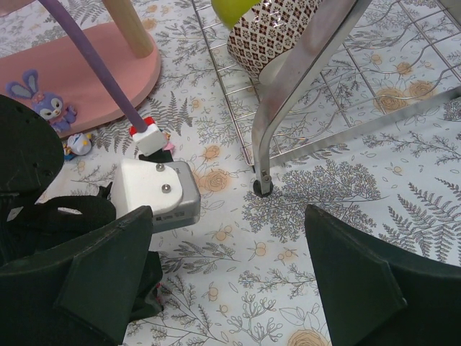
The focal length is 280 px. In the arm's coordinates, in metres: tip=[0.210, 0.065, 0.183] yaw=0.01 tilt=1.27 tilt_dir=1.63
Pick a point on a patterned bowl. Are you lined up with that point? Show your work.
Patterned bowl: at (261, 41)
Where the gripper would land if lowered vertically: (254, 254)
Gap right in the image ≈ 0.021 m
Gap up in the image ≈ 0.186 m
Image right, in the arm's axes = (cos(yaw), sin(yaw)) = (cos(0.01), sin(0.01)) = (1.000, 0.010)
Image up, in the arm's axes = (-sin(yaw), cos(yaw)) = (-0.010, 1.000)
Move = gap right * image right + gap up * image up = 0.021 * (1.000, 0.010) + 0.186 * (-0.010, 1.000) = (0.019, 0.186) m
New position = tip + move = (0.210, 0.065) + (0.019, 0.186) = (0.229, 0.251) m
Length of the move = sqrt(0.019^2 + 0.186^2) = 0.187 m
Lined up (within 0.02 m)? 0.187 >= 0.02, so no
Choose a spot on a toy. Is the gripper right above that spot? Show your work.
Toy: at (47, 104)
Where the gripper would land if lowered vertically: (254, 254)
Gap right in the image ≈ -0.235 m
Gap up in the image ≈ 0.166 m
Image right, in the arm's axes = (cos(yaw), sin(yaw)) = (cos(0.01), sin(0.01)) = (1.000, 0.010)
Image up, in the arm's axes = (-sin(yaw), cos(yaw)) = (-0.010, 1.000)
Move = gap right * image right + gap up * image up = -0.235 * (1.000, 0.010) + 0.166 * (-0.010, 1.000) = (-0.237, 0.164) m
New position = tip + move = (0.210, 0.065) + (-0.237, 0.164) = (-0.027, 0.229) m
Length of the move = sqrt((-0.237)^2 + 0.164^2) = 0.288 m
Lined up (within 0.02 m)? 0.288 >= 0.02, so no
